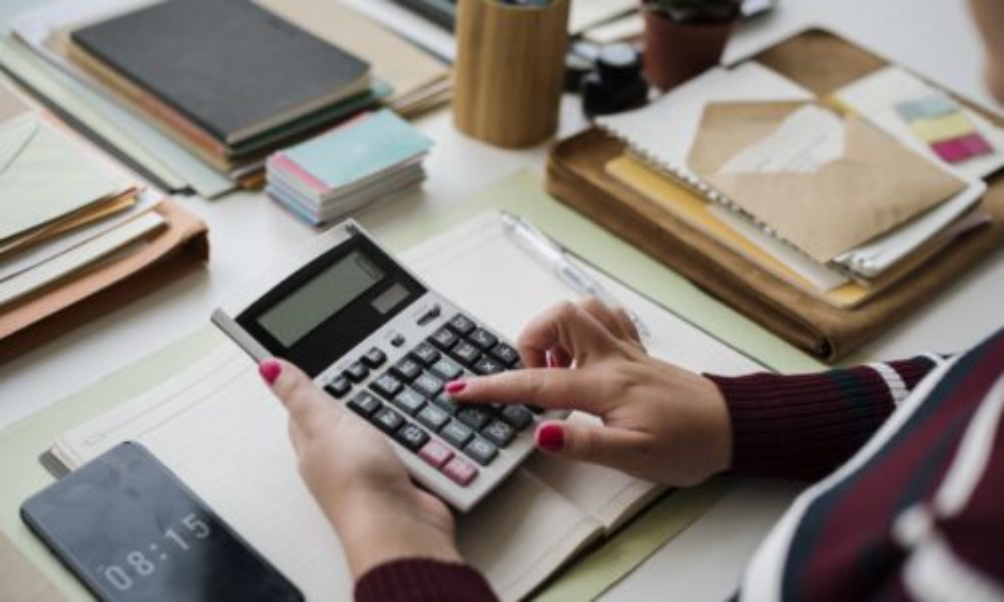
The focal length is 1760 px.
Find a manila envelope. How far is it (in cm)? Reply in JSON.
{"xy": [824, 191], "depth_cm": 105.0}
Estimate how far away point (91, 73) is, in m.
1.122
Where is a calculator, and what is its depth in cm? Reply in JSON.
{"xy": [390, 358], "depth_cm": 89.1}
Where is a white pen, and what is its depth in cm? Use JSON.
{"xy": [565, 265], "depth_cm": 100.9}
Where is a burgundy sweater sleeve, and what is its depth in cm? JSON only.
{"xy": [812, 416], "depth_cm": 90.5}
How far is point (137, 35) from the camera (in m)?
1.126
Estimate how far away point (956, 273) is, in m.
1.049
